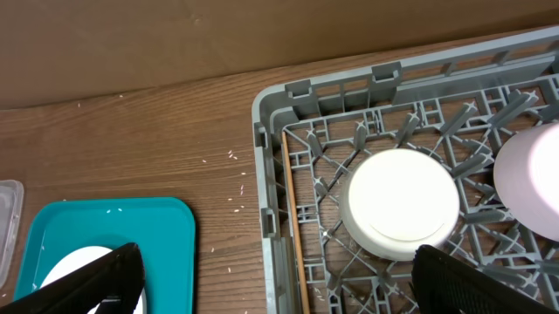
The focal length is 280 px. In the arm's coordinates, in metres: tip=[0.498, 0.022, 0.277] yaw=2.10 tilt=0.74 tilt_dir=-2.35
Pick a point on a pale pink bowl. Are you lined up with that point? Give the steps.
Pale pink bowl: pixel (532, 179)
Spot straight below the gripper: (327, 243)
Offset right in the picture ~ 0.185 m
Offset up in the picture ~ 0.057 m
Picture right, in the arm's axes = (cos(yaw), sin(yaw)) = (cos(2.10), sin(2.10)) = (-0.505, 0.863)
Picture up, in the arm's axes = (-sin(yaw), cos(yaw)) = (-0.863, -0.505)
Move = offset right * picture right + offset up * picture up = 0.185 * (-0.505, 0.863) + 0.057 * (-0.863, -0.505) = (-0.143, 0.131) m
Target = tip + move = (0.498, 0.022) + (-0.143, 0.131) = (0.355, 0.153) m
Distance to move = sqrt((-0.143)**2 + 0.131**2) = 0.194 m
Lined up (within 0.02 m)? 0.194 >= 0.02, so no
